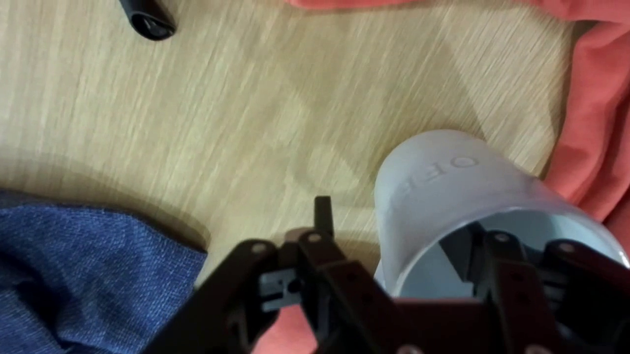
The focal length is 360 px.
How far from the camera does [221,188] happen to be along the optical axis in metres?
0.259

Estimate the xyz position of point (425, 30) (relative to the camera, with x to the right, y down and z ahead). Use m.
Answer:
(0.063, -0.087, 0.212)

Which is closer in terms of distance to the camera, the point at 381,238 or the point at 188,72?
the point at 381,238

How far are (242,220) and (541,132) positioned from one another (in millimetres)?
212

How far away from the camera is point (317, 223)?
0.139 meters

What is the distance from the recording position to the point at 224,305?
0.297 ft

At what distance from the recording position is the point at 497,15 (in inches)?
8.18

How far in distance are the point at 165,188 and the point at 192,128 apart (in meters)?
0.052

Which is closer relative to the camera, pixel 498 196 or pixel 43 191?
pixel 498 196

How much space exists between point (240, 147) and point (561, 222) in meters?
0.186

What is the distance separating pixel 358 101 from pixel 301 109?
1.44 inches

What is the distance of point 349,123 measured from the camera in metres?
0.235

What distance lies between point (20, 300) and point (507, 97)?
0.373 meters

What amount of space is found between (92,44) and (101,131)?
5.6cm

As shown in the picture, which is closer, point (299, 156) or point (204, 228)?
point (299, 156)

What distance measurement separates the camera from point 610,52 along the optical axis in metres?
0.202

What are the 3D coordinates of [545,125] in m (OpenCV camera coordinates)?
(0.145, -0.034, 0.231)

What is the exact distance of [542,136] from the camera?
23.4 centimetres

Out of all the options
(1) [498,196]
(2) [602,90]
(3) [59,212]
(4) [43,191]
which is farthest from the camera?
(4) [43,191]

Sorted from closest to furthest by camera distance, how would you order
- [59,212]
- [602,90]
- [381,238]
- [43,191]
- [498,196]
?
[498,196] < [381,238] < [602,90] < [59,212] < [43,191]

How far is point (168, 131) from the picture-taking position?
245mm

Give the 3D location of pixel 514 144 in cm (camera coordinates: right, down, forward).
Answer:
(12.8, -2.2, 23.6)

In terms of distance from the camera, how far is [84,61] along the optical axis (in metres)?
0.232
